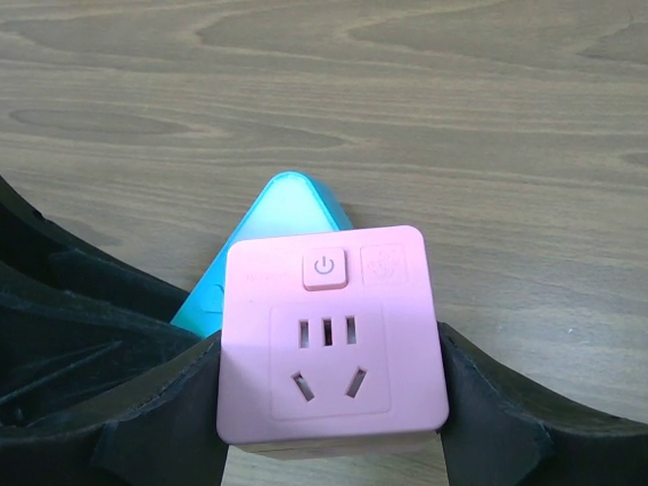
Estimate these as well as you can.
what's the real distance the small button at x=324, y=264 to the pink square plastic plug-in adapter at x=331, y=370
(Unit: centimetres) 2.9 cm
Can I get the width of the small button at x=324, y=264 (centimetres)? 1.2 cm
Camera-to-small button at x=324, y=264 range (centimetres)? 12.6 cm
Camera-to-pink square plastic plug-in adapter range (centimetres)? 11.7 cm
